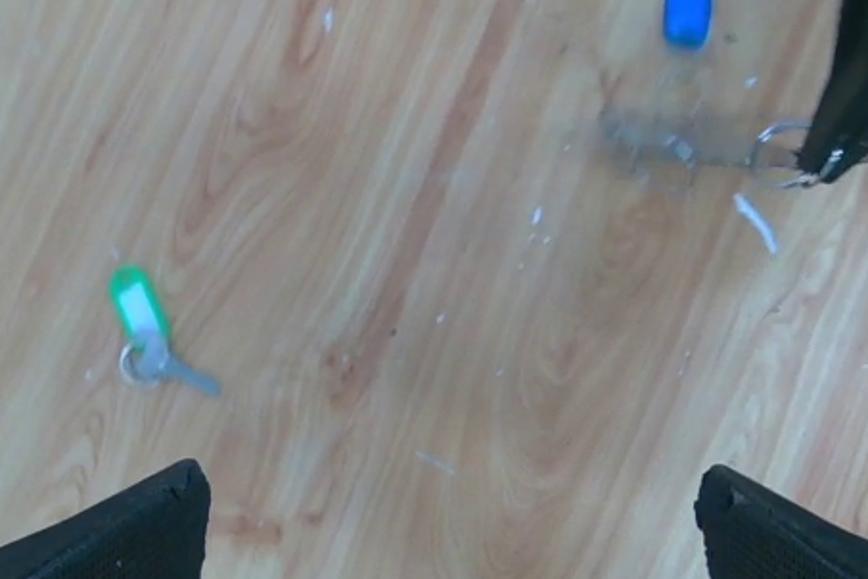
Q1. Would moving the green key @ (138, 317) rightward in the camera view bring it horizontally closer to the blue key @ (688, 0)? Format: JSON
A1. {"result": "yes"}

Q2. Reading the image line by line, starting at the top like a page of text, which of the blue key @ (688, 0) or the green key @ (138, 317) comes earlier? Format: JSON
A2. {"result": "the blue key"}

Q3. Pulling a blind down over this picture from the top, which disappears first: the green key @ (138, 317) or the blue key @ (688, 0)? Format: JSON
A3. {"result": "the blue key"}

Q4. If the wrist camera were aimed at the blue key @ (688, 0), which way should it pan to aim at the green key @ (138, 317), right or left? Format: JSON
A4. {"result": "left"}

